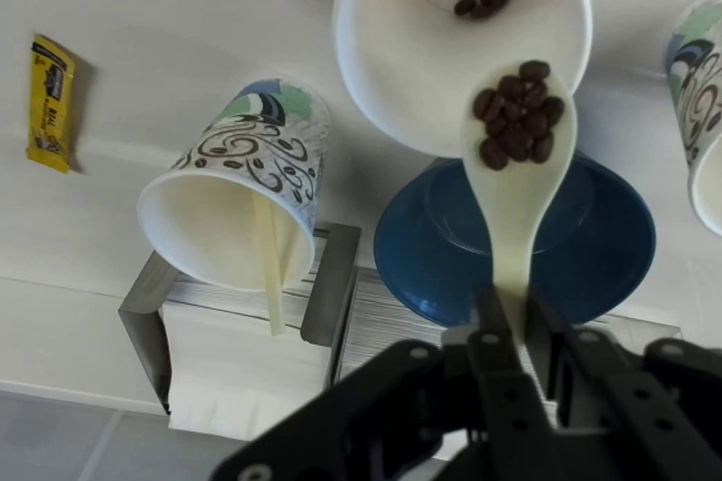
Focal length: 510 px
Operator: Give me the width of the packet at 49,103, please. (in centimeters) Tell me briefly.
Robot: The physical width of the packet at 49,103 comes out to 3cm.
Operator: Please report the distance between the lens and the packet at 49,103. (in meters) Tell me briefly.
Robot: From where the picture was taken, the packet at 49,103 is about 0.33m away.
